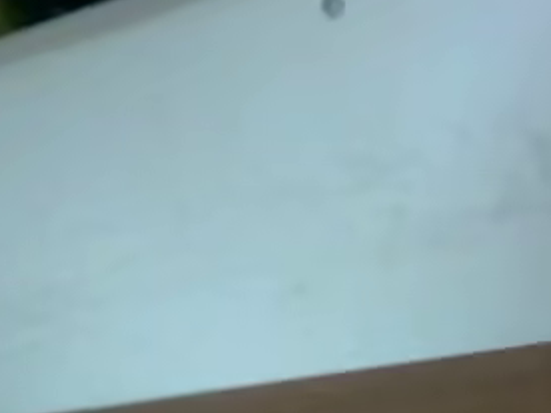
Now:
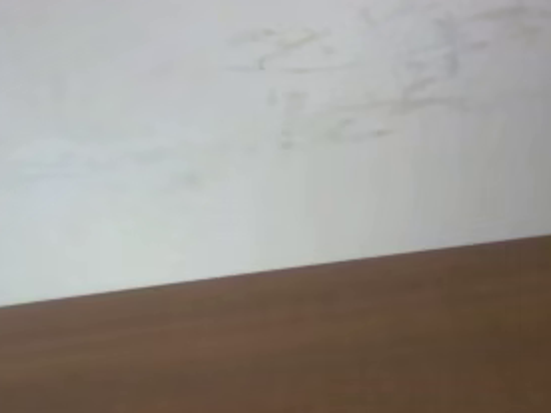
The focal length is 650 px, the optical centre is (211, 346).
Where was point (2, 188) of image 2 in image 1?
[131, 300]
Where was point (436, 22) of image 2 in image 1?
[528, 140]
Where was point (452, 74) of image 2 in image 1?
[546, 184]
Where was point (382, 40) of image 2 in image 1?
[476, 158]
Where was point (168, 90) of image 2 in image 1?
[278, 212]
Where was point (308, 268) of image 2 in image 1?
[413, 363]
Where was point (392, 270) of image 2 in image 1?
[496, 366]
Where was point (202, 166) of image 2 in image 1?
[310, 275]
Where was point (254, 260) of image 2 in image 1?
[360, 357]
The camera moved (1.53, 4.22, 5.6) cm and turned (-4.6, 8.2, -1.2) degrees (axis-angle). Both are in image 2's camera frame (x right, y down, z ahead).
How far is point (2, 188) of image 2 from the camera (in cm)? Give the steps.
In image 1: (131, 300)
Lens distortion: small
Corrected for the turn = (131, 300) rotated by (4.6, -8.2, 1.2) degrees = (35, 242)
Disparity in y = 242 - 188 = 54 px
Pixels from centre = 242 - 346 = -104 px
Depth = (focal length * move down - pixels from centre * move ahead) / disparity = (650 * 4.22 - (-104) * 5.6) / 54 = (2743 - (-582.4)) / 54 = 3325.4 / 54 = 61.6 cm
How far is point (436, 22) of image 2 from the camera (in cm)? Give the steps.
In image 1: (528, 140)
Lens distortion: small
Corrected for the turn = (528, 140) rotated by (4.6, -8.2, 1.2) degrees = (431, 100)
Disparity in y = 100 - 22 = 78 px
Pixels from centre = 100 - 346 = -246 px
Depth = (focal length * move down - pixels from centre * move ahead) / disparity = (650 * 4.22 - (-246) * 5.6) / 78 = (2743 - (-1377.6)) / 78 = 4120.6 / 78 = 52.8 cm
